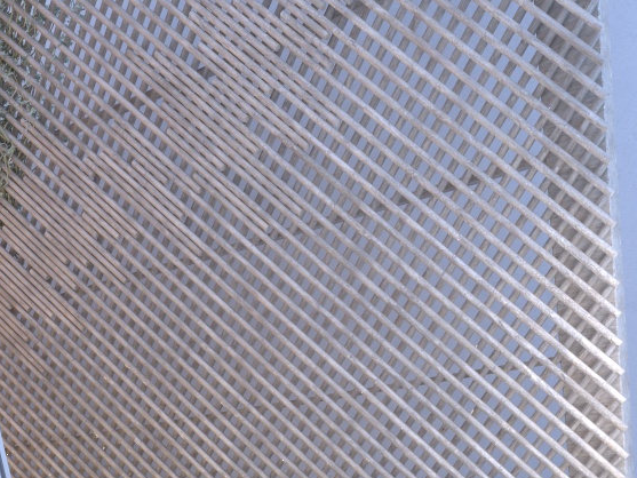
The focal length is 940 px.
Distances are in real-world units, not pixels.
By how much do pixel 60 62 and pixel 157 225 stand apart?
98 centimetres

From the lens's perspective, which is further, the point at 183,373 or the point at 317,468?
the point at 183,373

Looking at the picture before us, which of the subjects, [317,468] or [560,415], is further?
[317,468]

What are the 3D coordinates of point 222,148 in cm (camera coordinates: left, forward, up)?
(46, 512, 39)

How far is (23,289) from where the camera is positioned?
5.84 m

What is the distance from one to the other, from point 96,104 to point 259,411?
1.78 metres

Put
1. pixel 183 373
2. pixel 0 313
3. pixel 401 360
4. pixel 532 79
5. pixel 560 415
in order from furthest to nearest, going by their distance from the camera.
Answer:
pixel 183 373
pixel 0 313
pixel 532 79
pixel 401 360
pixel 560 415

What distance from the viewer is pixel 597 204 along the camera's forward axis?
419 cm

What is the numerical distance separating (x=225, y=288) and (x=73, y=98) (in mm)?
1304

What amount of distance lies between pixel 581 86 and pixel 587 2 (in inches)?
11.1

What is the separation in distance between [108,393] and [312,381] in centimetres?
133

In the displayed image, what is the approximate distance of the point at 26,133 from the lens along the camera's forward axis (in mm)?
5819

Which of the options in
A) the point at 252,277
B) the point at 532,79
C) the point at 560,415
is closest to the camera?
the point at 560,415

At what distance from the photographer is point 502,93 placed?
5579 millimetres

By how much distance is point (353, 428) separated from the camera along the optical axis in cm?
465

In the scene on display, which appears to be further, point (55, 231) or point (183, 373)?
point (183, 373)

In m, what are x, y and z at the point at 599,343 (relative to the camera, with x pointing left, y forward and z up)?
(-1.18, 4.15, -0.40)

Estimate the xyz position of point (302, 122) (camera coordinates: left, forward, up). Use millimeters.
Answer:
(93, 6384, 611)

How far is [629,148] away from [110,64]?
101 inches

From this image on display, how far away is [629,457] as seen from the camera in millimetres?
4094

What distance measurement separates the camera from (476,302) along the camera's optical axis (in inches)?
172

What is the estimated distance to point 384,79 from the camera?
4.74m

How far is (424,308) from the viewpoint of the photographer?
4489mm
